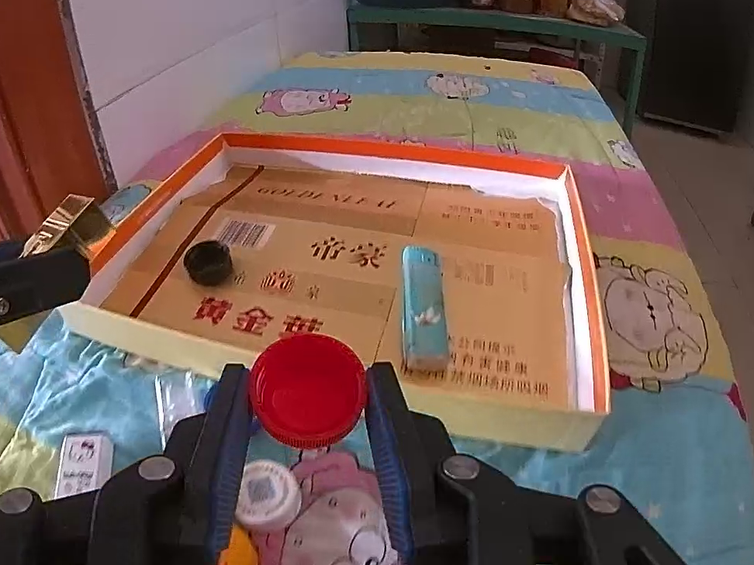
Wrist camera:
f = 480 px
Of the right or left border of the picture, which does the white printed card at x=84, y=461 sit away from?
right
Suppose a cable pulls the black cap at x=208, y=263 and the red bottle cap at x=309, y=391 toward the lens at the same speed. Does the black cap at x=208, y=263 arrive first?
no
Which wording, farther from or closer to, turns 'the red bottle cap at x=309, y=391 is ___ the lens than the white printed card at x=84, y=461' into an incorrect statement?
farther from
Suppose the robot is aiming for the light-blue lighter at x=423, y=310 but is positioned above the black cap at x=208, y=263 by mistake. To fix this, should it move right or left?
right
Moving straight from the camera at a steady speed, which of the black cap at x=208, y=263 or the white printed card at x=84, y=461 would be reached later?
the black cap
